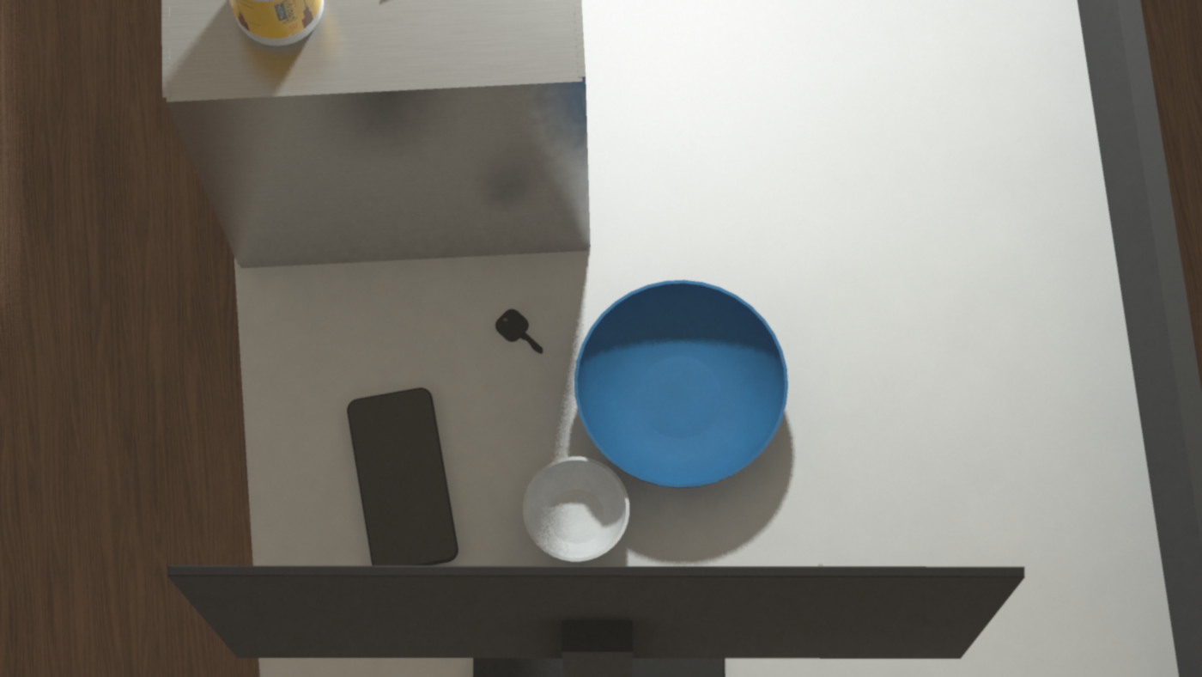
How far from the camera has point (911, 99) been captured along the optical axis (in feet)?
8.357

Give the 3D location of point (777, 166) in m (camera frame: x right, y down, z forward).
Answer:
(0.162, -0.158, 2.530)

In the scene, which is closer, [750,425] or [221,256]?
[750,425]

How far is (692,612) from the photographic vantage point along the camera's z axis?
210.9 cm

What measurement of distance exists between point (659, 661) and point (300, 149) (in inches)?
21.90

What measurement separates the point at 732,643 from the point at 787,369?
1.050 feet

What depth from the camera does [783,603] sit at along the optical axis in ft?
6.798

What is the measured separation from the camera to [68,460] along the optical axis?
10.123 ft

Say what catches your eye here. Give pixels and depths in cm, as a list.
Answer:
- phone (402, 478): 244.5 cm

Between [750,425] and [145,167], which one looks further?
[145,167]

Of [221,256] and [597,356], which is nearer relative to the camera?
[597,356]

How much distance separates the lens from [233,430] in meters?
3.093

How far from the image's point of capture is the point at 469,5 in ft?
6.915

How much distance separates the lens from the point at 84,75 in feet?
10.523

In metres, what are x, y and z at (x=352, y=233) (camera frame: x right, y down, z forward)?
(-0.219, -0.093, 2.423)

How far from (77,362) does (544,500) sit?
2.873 ft

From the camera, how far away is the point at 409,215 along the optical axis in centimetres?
238.3

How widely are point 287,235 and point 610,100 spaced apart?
33.8 cm
